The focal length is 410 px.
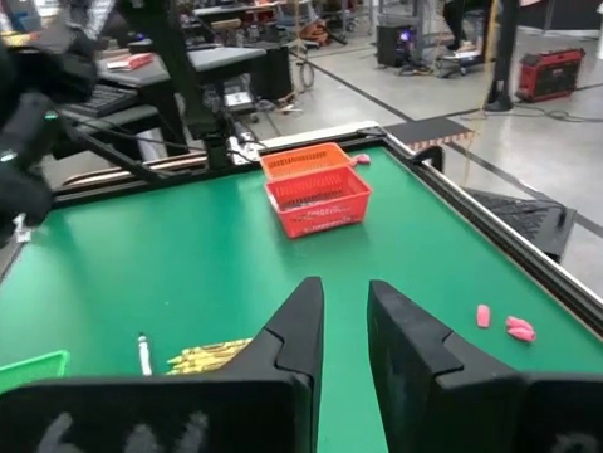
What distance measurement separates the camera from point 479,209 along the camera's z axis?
615 millimetres

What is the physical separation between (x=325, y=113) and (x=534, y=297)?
3160 millimetres

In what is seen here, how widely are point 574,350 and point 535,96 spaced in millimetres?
3638

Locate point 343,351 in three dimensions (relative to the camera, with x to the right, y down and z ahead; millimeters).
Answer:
(46, 137, 444)

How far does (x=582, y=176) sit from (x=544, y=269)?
2256mm

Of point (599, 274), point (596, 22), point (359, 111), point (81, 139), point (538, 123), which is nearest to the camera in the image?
point (81, 139)

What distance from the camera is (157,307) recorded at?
53.9cm

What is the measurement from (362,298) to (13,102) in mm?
415

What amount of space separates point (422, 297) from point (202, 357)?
10.63 inches

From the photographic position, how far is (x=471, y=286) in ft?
1.662

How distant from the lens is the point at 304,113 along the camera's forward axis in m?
3.510

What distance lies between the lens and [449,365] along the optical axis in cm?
6.2

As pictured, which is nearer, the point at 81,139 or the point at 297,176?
the point at 297,176

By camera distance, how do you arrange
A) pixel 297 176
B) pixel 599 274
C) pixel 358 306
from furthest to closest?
pixel 599 274 → pixel 297 176 → pixel 358 306

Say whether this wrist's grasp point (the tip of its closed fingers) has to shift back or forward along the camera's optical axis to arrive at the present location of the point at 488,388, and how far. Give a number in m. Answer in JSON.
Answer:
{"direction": "back", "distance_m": 0.059}

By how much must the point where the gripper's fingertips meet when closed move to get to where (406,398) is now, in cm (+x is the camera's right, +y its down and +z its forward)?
(0.7, 1.2, -3.7)

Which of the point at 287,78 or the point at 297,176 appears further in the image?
the point at 287,78

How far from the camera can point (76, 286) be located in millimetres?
592

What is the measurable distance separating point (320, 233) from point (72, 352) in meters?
0.369

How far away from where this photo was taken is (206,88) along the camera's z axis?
2.522 feet

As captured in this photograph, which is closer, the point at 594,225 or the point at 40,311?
the point at 40,311

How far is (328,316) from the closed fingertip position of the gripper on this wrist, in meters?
0.394

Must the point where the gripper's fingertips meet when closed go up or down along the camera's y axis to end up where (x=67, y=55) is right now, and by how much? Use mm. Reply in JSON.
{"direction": "up", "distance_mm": 180}

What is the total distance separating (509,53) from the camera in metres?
3.136

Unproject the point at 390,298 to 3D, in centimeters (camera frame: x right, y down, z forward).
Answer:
(2.0, 1.6, 9.1)

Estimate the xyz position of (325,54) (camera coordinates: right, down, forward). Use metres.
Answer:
(0.313, -2.172, 5.155)

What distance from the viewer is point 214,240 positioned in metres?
0.655
